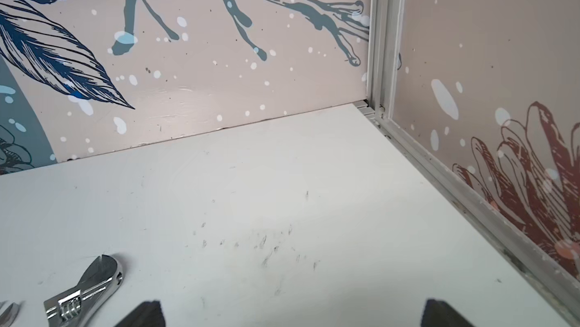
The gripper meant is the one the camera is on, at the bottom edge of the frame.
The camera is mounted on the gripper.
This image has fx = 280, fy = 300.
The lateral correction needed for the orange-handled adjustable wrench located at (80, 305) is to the left.
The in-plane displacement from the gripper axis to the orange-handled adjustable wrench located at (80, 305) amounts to 6.7 in to the left and 4.4 in down.
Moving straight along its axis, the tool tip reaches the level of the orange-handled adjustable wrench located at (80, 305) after 3.4 in.
